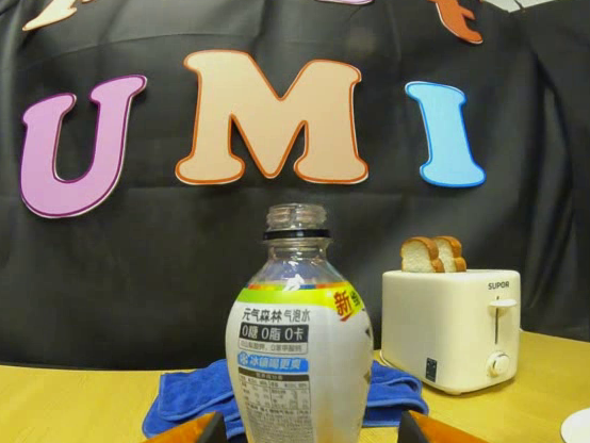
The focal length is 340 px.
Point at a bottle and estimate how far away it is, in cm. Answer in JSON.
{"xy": [299, 330], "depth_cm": 12.3}
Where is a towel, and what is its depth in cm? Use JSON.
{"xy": [195, 391], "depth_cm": 35.5}
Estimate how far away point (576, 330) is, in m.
0.78
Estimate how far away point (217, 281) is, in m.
0.67
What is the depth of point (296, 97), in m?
0.66
